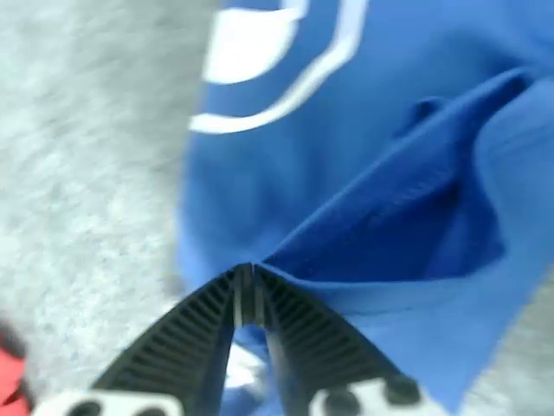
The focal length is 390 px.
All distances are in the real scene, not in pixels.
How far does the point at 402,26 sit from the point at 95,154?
4.86 inches

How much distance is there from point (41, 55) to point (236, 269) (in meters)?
0.113

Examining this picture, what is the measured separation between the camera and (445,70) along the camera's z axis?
0.408 ft

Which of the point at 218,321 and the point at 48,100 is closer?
the point at 218,321

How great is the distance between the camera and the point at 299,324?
0.331 feet

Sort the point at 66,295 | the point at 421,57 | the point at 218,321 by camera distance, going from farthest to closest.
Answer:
the point at 66,295
the point at 421,57
the point at 218,321

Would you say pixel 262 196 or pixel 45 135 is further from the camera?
pixel 45 135

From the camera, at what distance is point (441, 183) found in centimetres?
12.4

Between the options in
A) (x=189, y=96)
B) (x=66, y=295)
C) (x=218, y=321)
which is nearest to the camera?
(x=218, y=321)

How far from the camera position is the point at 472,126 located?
0.117m

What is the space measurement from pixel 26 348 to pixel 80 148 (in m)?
0.111

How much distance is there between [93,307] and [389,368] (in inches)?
5.76

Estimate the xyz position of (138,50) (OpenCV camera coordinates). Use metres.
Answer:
(-0.050, -0.058, 0.143)

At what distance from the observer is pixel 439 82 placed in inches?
4.95

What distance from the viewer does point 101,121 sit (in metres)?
0.154

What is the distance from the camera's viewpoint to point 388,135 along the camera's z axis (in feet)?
0.424

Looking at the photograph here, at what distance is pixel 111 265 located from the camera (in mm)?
173

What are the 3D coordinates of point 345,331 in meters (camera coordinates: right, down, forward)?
(0.017, 0.030, 0.097)

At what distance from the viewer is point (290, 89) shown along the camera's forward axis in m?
0.134

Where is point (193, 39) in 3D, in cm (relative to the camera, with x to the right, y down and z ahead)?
(-2.9, -6.0, 13.9)

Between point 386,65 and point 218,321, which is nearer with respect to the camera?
point 218,321

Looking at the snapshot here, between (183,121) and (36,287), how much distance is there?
11.0 centimetres

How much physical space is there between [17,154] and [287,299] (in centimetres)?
13.3
